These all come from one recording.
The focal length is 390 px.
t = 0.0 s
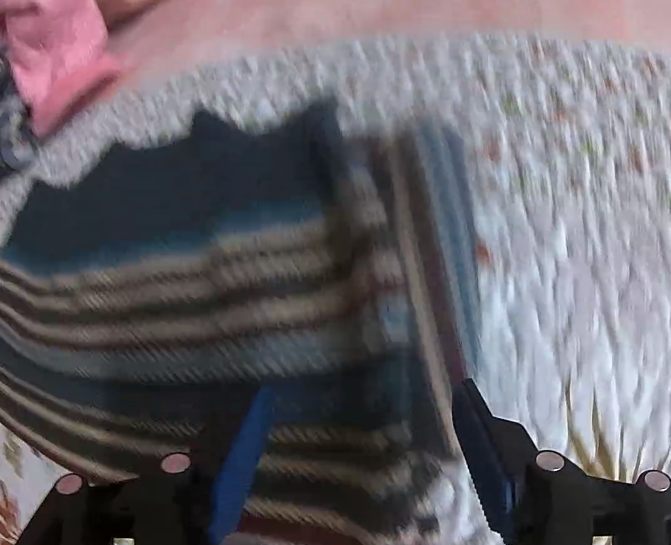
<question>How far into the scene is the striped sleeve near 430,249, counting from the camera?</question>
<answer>Approx. 173 millimeters.</answer>
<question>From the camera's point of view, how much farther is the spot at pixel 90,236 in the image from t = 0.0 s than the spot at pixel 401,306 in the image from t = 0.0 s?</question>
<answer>Approx. 112 millimeters.</answer>
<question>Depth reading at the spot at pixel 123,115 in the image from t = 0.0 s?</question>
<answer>Approx. 367 millimeters.</answer>
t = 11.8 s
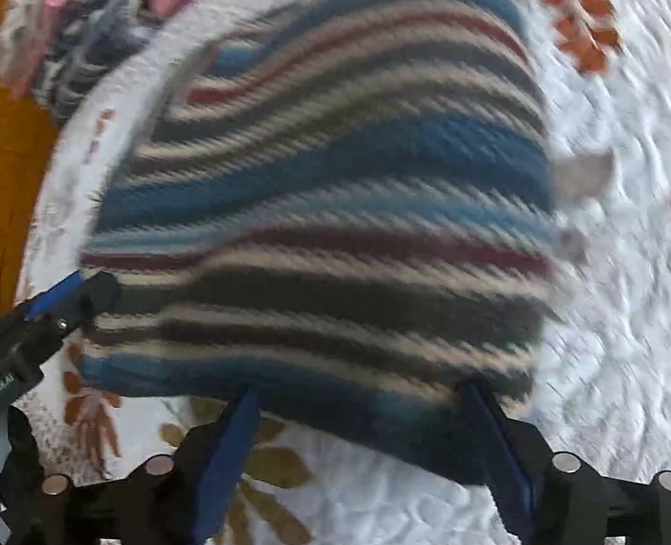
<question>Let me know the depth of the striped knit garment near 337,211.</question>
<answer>Approx. 135 millimeters.</answer>
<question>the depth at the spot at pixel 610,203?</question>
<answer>Approx. 143 millimeters.</answer>
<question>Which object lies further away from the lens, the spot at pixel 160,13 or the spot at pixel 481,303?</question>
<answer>The spot at pixel 160,13.</answer>
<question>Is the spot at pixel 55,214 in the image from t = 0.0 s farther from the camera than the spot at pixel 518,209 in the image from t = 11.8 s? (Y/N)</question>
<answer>Y.</answer>
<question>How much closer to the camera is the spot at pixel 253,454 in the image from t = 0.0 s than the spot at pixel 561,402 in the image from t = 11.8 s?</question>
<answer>48 millimeters.</answer>
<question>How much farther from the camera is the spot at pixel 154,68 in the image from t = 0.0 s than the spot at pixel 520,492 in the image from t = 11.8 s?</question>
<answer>329 millimeters.</answer>
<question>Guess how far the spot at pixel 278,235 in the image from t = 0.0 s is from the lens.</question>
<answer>Approx. 226 millimeters.</answer>
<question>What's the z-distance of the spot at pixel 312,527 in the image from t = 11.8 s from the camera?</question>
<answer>Approx. 181 millimeters.</answer>
